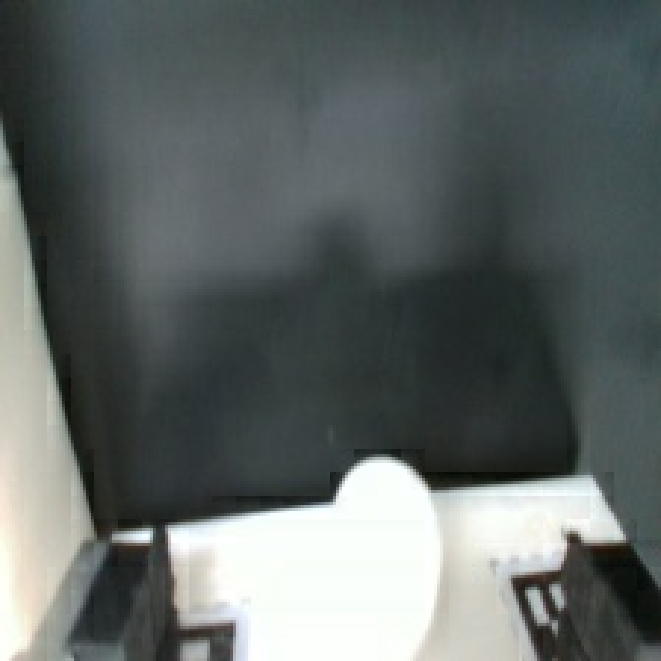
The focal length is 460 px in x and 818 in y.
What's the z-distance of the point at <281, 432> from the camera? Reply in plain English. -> Estimated at 103 millimeters.
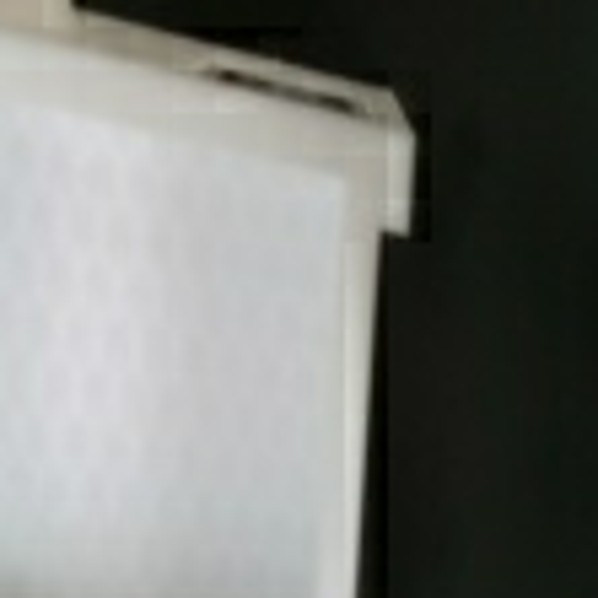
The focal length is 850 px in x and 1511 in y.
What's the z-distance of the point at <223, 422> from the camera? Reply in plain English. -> Estimated at 162 millimeters.
